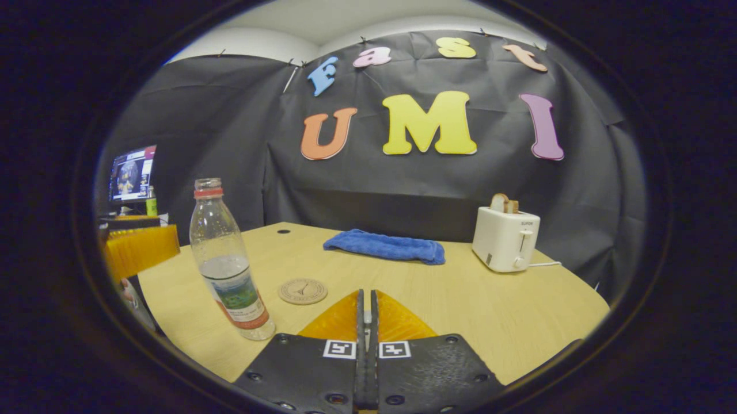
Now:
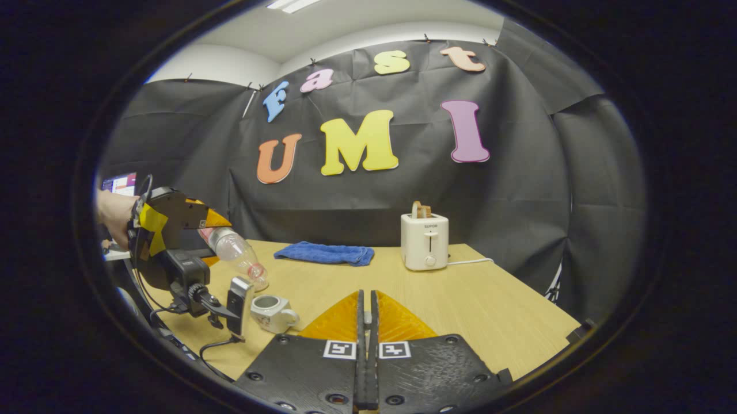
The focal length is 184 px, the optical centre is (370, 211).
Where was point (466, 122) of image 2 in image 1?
[544, 117]
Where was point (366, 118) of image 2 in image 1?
[438, 97]
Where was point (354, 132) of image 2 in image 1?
[425, 110]
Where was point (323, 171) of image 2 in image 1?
[386, 150]
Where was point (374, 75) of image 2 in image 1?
[439, 57]
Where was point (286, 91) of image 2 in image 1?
[335, 66]
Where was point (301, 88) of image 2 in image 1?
[355, 63]
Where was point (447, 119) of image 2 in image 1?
[525, 111]
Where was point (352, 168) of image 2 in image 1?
[422, 148]
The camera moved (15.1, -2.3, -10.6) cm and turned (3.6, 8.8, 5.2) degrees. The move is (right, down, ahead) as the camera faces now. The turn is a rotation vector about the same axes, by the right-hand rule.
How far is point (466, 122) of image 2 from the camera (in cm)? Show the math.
Match in image 1: (544, 117)
Lens distortion: too large to triangulate
Depth ≈ 57.0 cm
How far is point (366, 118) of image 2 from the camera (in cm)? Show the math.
Match in image 1: (438, 97)
Lens distortion: too large to triangulate
Depth ≈ 74.0 cm
